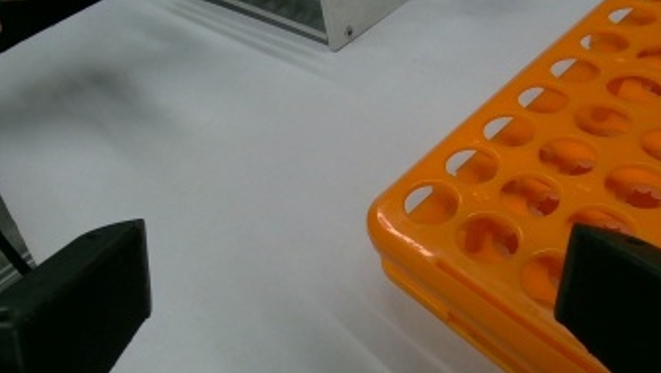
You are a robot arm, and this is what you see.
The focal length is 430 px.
Q: distance from camera to the spot at x=47, y=143?
A. 45.9 cm
B. 21.6 cm
C. 31.5 cm
D. 66.8 cm
A: C
Q: camera to the spot at x=163, y=120 distance pls
A. 3.4 cm
B. 7.1 cm
C. 14.7 cm
D. 30.4 cm
A: D
Q: How far away does the spot at x=126, y=252 sit from the point where this was shot?
A. 8.0 cm
B. 15.5 cm
C. 29.9 cm
A: A
Q: How far from the camera would you say the spot at x=120, y=145 is?
A. 137.6 cm
B. 29.4 cm
C. 63.6 cm
A: B
Q: How far is the spot at x=270, y=129 from where the picture was taken?
A. 27.1 cm
B. 45.4 cm
C. 9.6 cm
D. 16.1 cm
A: A
